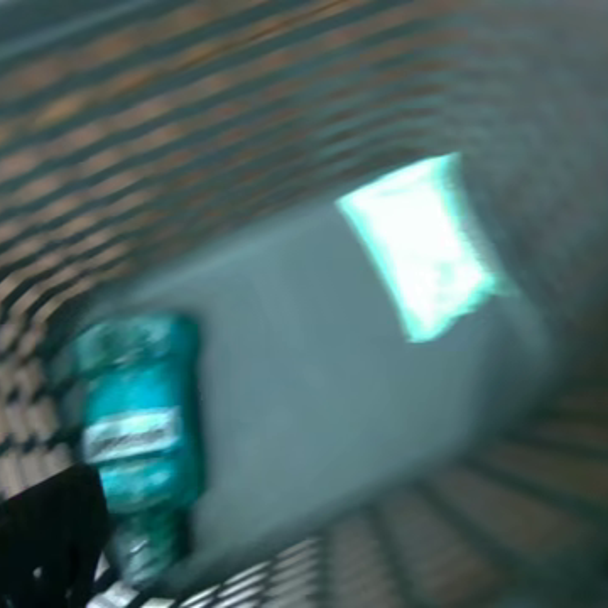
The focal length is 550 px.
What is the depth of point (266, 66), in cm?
27.7
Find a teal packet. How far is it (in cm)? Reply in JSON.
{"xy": [137, 423], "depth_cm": 36.2}
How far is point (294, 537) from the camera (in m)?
0.378
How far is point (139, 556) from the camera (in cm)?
34.7
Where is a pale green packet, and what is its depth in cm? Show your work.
Position in the image: (424, 245)
Endpoints: (379, 272), (473, 222)
Span in the image = sqrt((473 - 379)^2 + (272 - 222)^2) = 106 px
Actual span: about 8.7 cm
Depth = focal length * actual span / span in the image = 550 * 8.7 / 106 = 45.1 cm
